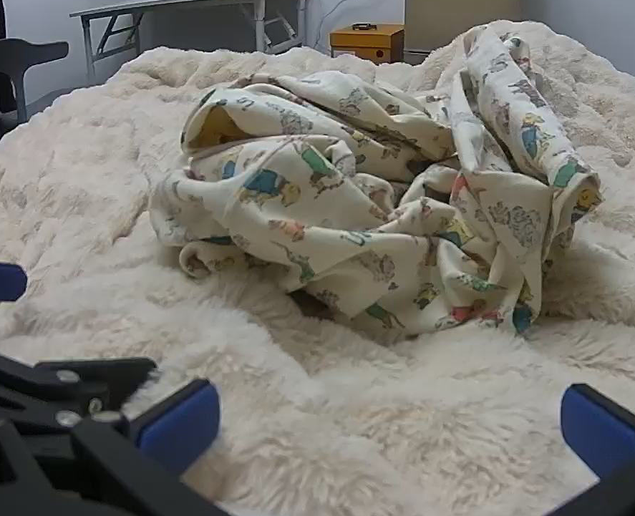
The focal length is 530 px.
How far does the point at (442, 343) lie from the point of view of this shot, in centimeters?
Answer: I'd estimate 24.9 cm.
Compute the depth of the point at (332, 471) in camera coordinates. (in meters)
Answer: It's about 0.151 m away.
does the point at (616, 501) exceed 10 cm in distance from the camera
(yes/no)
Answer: no
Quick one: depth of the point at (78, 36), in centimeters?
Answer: It's roughly 231.3 cm from the lens.
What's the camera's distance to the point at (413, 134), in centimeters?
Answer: It's roughly 30.8 cm from the lens.
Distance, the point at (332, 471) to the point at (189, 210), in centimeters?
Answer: It's about 16.0 cm.
